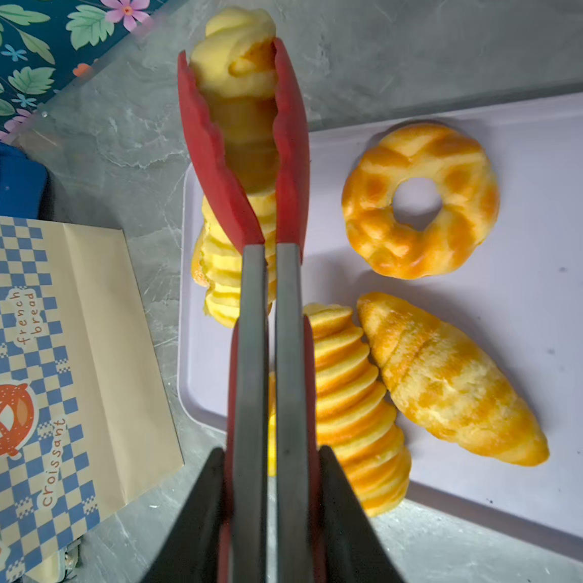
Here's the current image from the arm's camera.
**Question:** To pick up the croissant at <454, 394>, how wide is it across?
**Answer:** 2.4in.

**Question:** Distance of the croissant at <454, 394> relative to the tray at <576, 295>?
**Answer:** 3.9in.

